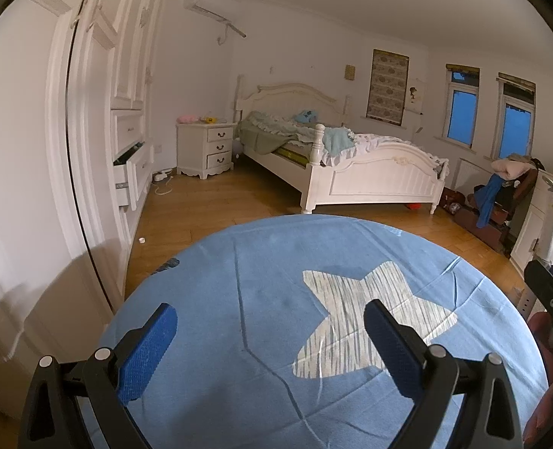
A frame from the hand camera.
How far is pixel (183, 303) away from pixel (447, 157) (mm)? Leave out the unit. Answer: 4075
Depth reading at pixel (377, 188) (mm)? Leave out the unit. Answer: 1859
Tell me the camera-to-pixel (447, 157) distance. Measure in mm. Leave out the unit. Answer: 2909
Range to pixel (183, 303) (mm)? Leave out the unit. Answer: 211
